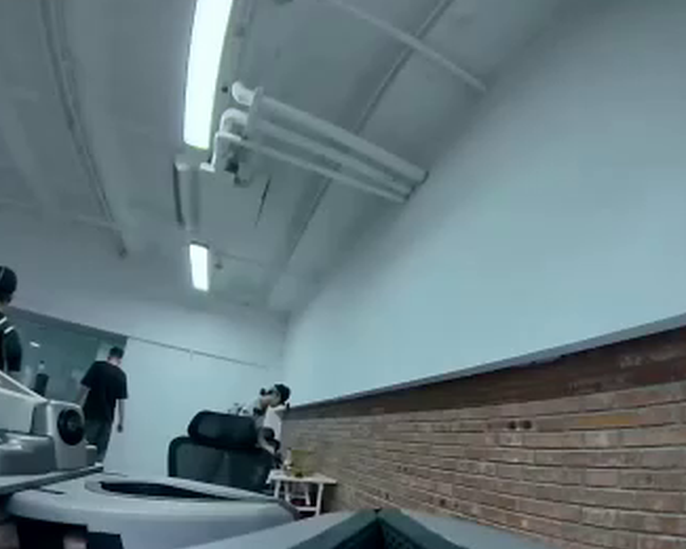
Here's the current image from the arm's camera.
From the viewpoint of this photo, the point at [448, 505] is 3.7 feet away.
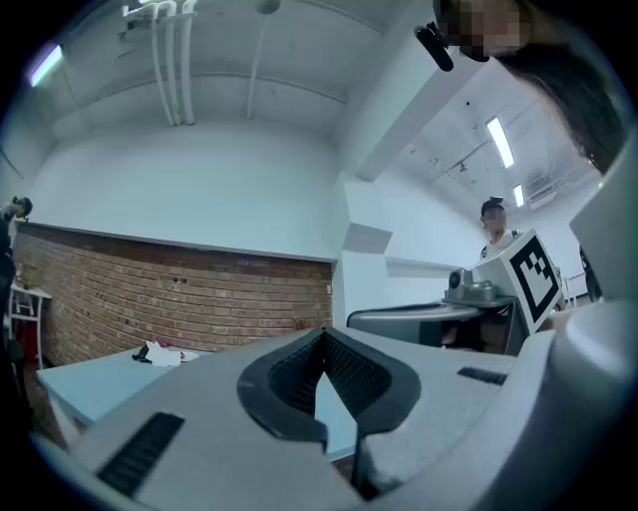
From the viewpoint of this photo, the point at [294, 159] is 4.4 feet away.
